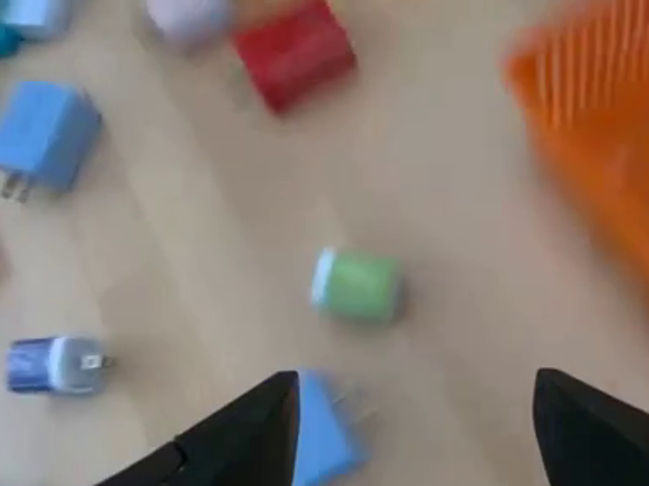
Suppose the picture is rotated 270 degrees counterclockwise. Is the light blue block near (39,144) then in the top or bottom half?
1: bottom
2: top
2: top

If the camera turned toward the light blue block near (39,144) and badly overshot, from which edge of the view would the light blue block near (39,144) leave, left or right?
1: right
2: left
1: right

Starting at the middle of the photo, does the path to the orange slotted plastic tray near (637,78) head away from or towards the right border?
1: away from
2: towards
2: towards

Scanning the photo from its right edge to its left, does the centre come before or after the orange slotted plastic tray near (637,78)?
1: before
2: after
2: after

